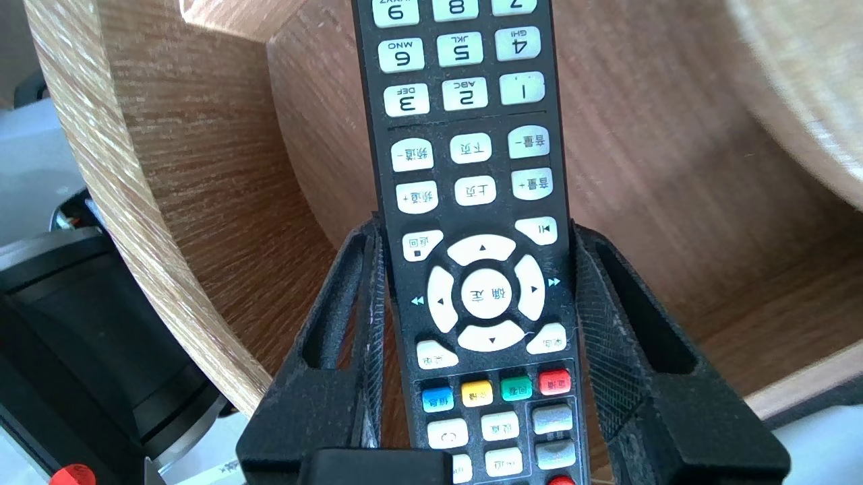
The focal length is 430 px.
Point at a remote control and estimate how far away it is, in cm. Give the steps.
Location: (456, 54)
Edge pixels: (386, 249), (568, 234)
Span in the image = √((568 − 386)² + (249 − 234)²) = 183 px
Real span ≈ 4.6 cm
Depth = focal length × real span / span in the image = 430 × 4.6 / 183 = 10.8 cm
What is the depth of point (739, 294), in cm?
22.3
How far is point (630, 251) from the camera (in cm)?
22.4
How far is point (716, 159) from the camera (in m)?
0.208
